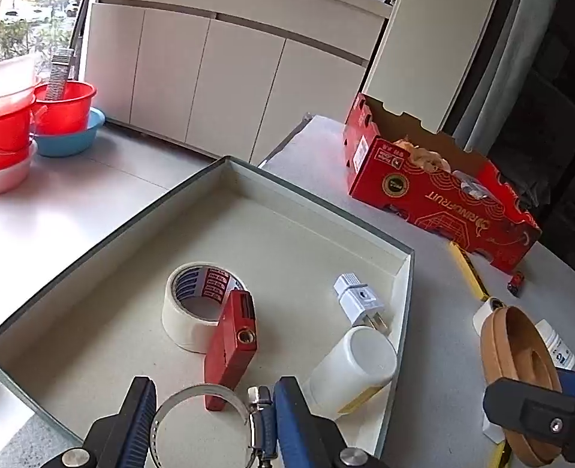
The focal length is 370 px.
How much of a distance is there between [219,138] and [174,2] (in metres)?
0.591

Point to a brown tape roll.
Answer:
[515, 365]

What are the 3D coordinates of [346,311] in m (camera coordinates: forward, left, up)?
(0.279, -0.047, -0.058)

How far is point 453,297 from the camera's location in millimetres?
377

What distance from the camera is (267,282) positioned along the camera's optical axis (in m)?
0.282

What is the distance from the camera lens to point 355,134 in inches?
21.36

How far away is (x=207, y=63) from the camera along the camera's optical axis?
1257mm

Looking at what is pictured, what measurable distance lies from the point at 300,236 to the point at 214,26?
1.146 m

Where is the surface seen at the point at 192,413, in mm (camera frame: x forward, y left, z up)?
(179, 50, -97)

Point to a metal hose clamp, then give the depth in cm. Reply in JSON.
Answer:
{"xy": [205, 440], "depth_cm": 16.9}

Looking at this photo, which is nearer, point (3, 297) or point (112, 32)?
point (3, 297)

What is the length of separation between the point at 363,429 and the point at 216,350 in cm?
10.8

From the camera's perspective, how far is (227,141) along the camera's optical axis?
4.642ft

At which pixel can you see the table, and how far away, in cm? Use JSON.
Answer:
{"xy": [431, 293], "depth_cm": 36.8}

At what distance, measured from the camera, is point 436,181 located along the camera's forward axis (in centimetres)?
43.6

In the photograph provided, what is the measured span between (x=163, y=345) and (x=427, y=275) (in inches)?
11.80

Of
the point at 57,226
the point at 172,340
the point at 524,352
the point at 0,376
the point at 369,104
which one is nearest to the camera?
the point at 0,376

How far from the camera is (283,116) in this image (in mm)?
1300

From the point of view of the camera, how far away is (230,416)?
0.185 meters

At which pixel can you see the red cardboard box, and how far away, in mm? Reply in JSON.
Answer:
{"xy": [431, 185], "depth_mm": 440}

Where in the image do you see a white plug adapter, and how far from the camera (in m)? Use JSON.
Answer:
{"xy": [360, 299], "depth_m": 0.276}

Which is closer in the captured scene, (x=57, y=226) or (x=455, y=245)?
(x=455, y=245)

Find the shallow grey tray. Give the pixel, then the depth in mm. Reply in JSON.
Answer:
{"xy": [399, 317], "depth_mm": 275}
